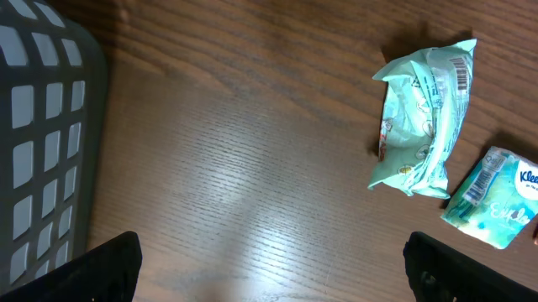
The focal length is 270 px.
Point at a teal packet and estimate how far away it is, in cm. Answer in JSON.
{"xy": [429, 76], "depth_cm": 18.2}
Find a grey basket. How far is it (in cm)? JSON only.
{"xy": [53, 68], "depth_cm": 15.9}
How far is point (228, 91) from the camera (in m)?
0.233
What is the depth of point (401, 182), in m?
0.211
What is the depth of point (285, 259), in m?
0.280
